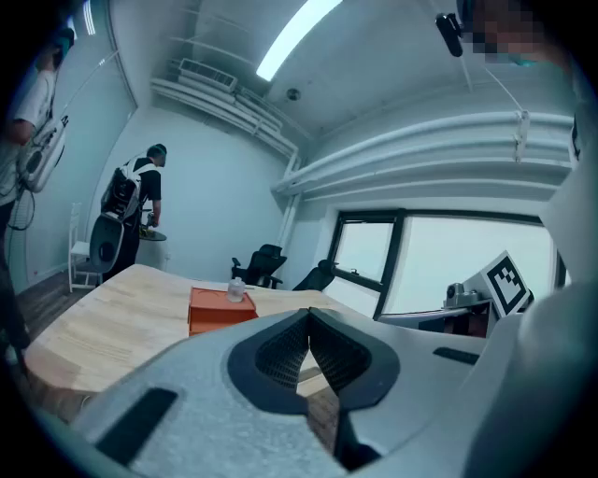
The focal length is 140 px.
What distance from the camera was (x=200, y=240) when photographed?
1.94 metres

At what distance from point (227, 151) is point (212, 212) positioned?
106.6 cm

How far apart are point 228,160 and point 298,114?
4.738 feet

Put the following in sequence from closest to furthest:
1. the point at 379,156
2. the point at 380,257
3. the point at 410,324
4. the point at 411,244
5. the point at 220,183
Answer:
the point at 410,324, the point at 379,156, the point at 411,244, the point at 380,257, the point at 220,183

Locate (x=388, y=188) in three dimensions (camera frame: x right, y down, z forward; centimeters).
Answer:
(88.6, -53.5, 129.1)

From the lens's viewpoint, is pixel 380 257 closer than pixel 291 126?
Yes

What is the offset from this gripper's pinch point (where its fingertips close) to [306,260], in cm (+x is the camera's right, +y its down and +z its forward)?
(5.4, 25.7, 190.9)

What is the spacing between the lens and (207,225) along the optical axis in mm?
1990

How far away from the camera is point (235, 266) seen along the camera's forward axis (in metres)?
1.92

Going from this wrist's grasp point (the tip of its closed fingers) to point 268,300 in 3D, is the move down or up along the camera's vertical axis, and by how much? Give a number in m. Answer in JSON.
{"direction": "down", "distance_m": 0.301}

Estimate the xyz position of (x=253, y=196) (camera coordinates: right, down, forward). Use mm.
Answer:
(-866, -763, 2371)

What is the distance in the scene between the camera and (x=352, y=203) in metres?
1.71

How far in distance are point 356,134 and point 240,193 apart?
6.735 ft

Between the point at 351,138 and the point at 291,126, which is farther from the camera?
the point at 291,126

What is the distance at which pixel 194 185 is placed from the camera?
1.79 metres

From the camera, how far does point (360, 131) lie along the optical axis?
167.8cm

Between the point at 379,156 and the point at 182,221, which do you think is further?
the point at 182,221

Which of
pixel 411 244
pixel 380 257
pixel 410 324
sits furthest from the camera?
pixel 380 257

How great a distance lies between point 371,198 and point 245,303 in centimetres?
155.8

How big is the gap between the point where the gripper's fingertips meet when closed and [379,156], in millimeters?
1378

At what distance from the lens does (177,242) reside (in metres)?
1.75

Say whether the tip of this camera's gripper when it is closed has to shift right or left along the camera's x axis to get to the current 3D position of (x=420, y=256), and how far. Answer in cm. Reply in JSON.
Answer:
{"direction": "right", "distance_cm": 116.9}

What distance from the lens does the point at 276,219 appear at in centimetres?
267.0

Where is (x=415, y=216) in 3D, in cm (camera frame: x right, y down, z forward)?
(121.1, -25.3, 127.8)

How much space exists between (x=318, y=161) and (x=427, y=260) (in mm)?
1547

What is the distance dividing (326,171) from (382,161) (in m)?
0.69

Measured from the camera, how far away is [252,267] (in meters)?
1.76
